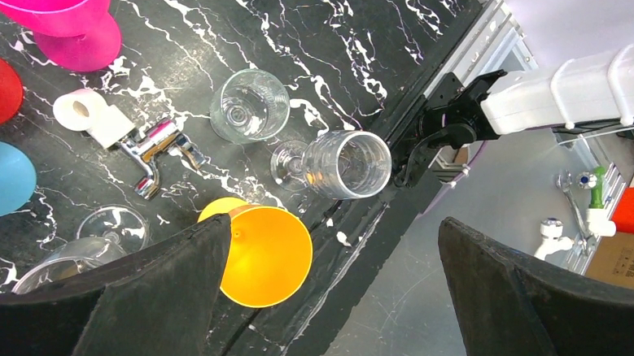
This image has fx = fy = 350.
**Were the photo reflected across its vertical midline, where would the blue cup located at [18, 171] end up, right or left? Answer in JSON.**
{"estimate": "right"}

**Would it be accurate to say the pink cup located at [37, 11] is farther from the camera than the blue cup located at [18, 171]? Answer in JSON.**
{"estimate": "no"}

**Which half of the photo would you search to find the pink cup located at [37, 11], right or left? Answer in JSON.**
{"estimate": "left"}

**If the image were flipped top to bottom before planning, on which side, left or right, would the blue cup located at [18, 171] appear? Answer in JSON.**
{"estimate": "left"}

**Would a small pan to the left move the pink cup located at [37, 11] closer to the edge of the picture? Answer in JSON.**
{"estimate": "no"}

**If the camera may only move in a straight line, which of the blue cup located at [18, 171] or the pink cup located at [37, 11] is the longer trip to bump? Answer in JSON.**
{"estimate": "the blue cup"}

